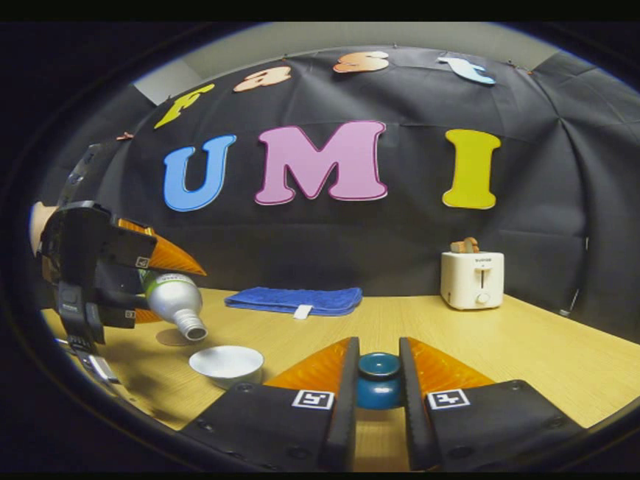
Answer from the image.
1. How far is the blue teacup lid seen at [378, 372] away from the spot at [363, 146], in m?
0.63
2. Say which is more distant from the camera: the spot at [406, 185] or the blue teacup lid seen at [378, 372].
spot at [406, 185]
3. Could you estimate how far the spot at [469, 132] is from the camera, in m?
0.51
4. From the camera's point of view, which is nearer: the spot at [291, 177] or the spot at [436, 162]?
spot at [436, 162]
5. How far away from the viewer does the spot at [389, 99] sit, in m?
0.57
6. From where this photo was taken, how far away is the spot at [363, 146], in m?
0.60
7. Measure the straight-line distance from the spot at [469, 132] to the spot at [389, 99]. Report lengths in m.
0.27
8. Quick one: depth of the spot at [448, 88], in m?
0.52
